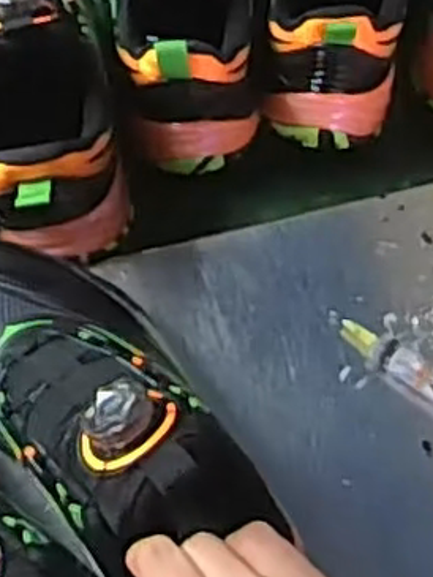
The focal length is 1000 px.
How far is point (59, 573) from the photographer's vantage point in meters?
0.389

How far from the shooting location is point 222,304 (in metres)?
0.539

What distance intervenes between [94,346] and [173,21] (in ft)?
0.646

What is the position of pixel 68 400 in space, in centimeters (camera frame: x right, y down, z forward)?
(-6.1, 4.7, 42.4)

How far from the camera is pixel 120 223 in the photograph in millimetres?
560

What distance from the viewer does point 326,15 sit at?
1.679 ft

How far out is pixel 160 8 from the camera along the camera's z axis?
0.535m

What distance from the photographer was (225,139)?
57.9cm

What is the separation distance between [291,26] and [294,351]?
173mm

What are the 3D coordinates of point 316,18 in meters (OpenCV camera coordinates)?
(0.052, -0.139, 0.508)

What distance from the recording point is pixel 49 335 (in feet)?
1.464

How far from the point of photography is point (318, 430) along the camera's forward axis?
1.685ft

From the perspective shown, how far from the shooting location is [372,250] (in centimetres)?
55.3

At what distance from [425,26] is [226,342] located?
238 millimetres

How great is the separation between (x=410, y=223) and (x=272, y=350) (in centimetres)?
10.9

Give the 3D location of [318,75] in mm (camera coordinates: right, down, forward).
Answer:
(56, -117, 544)
